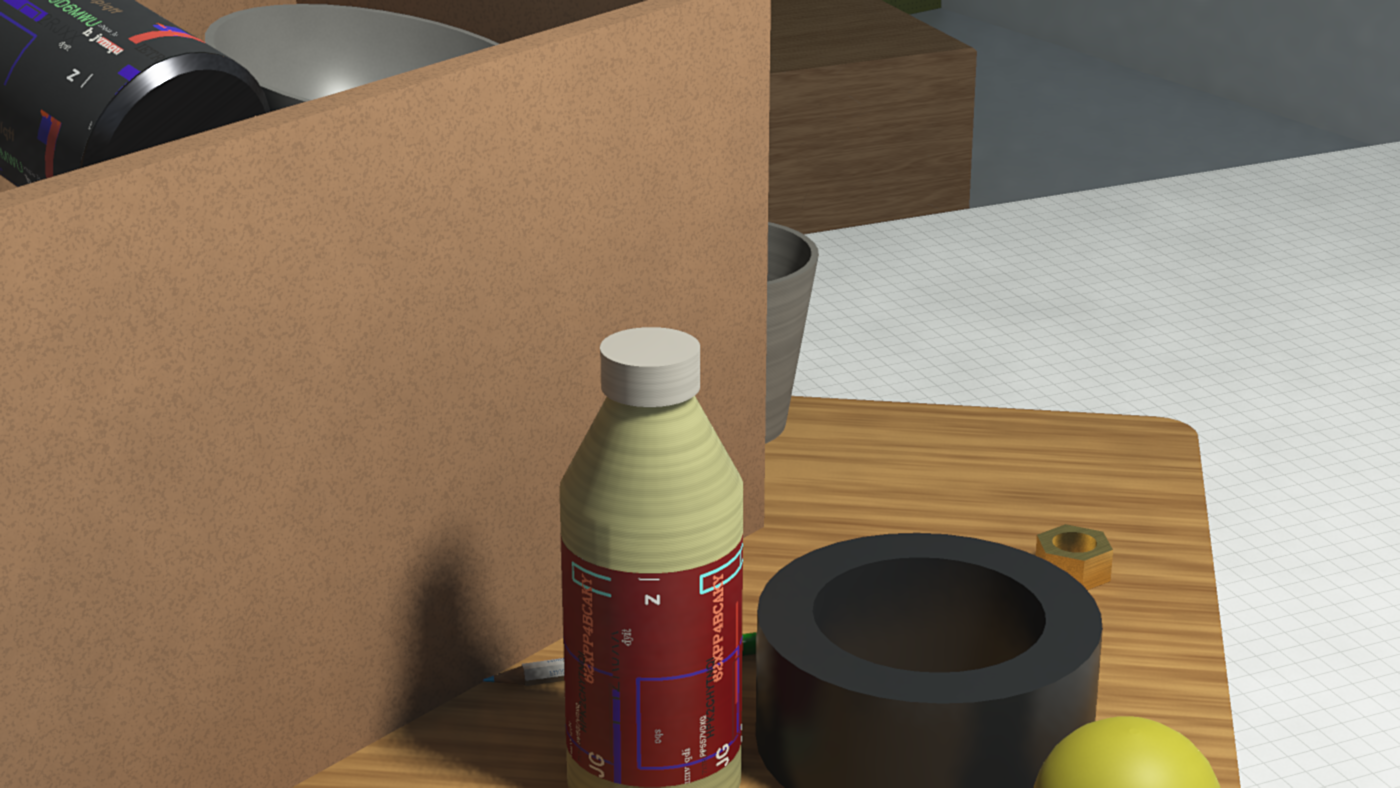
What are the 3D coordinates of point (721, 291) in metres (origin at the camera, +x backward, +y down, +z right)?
(-0.878, -0.038, 0.008)

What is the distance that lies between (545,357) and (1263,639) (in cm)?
27.9

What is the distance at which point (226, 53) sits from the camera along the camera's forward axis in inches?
34.14

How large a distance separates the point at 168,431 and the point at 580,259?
6.85 inches

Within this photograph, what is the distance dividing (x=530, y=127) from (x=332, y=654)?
0.182 metres

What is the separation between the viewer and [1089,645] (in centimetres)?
76.2

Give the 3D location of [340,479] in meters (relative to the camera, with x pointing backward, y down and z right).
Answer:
(-0.753, 0.027, -0.113)

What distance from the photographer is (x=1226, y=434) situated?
1018 mm

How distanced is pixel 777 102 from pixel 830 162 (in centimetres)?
11.8

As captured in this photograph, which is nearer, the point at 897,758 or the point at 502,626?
the point at 897,758

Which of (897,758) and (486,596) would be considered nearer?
(897,758)

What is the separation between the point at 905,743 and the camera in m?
0.738

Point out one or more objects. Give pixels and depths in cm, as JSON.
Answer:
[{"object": "nut", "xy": [1078, 553], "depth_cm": 89.1}, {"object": "bottle", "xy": [652, 579], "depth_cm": 71.7}]

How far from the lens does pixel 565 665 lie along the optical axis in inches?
29.68

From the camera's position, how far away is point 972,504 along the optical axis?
958 mm

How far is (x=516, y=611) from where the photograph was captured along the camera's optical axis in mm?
837

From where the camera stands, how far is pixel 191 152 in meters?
0.672
